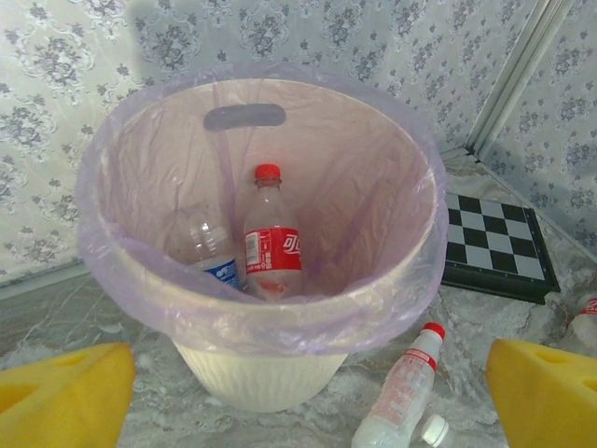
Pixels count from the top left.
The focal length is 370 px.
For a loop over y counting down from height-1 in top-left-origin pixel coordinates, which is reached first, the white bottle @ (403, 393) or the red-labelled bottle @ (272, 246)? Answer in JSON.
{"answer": "the white bottle"}
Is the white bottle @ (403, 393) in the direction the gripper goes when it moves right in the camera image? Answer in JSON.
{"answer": "yes"}
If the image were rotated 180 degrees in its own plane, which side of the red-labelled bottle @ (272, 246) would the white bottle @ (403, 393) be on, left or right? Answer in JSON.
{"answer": "left"}
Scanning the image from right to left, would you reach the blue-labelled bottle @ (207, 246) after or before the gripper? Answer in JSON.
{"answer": "after"}
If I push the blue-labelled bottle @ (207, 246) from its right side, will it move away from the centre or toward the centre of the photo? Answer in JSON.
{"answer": "away from the centre"}
